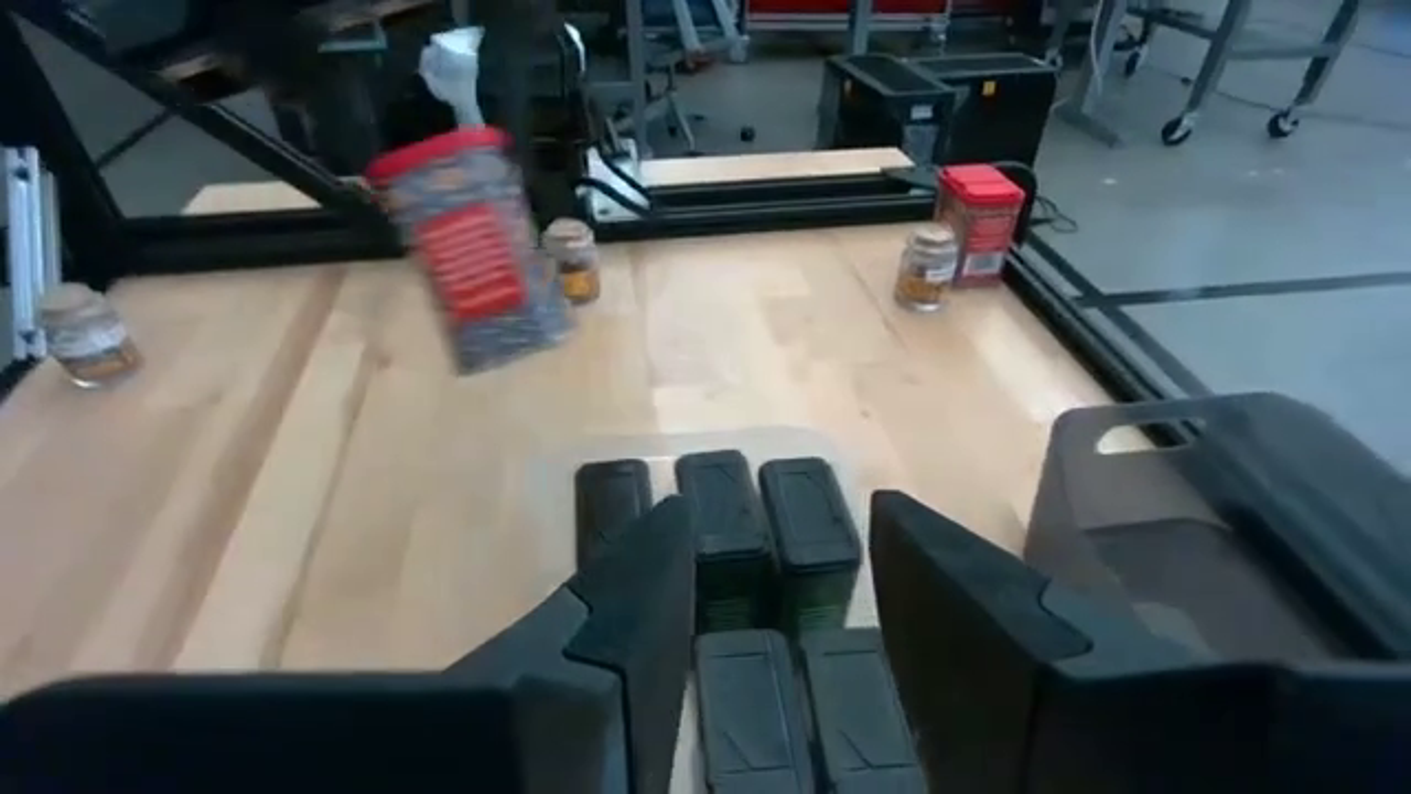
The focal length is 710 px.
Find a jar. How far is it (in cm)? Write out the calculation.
Position in the image: (95, 353)
Opposite edges: (59, 288), (110, 383)
Apparent span = √((110 - 59)² + (383 - 288)²) = 108 px
True span ≈ 6.5 cm
Distance = focal length · true span / apparent span = 710 · 6.5 / 108 = 42.7 cm
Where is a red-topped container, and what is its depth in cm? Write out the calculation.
Position in the image: (982, 199)
Opposite edges: (981, 166), (981, 285)
Apparent span = 285 - 166 = 119 px
True span ≈ 9.2 cm
Distance = focal length · true span / apparent span = 710 · 9.2 / 119 = 54.9 cm
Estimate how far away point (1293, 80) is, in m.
3.795
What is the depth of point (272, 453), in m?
0.427
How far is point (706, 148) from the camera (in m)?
3.041
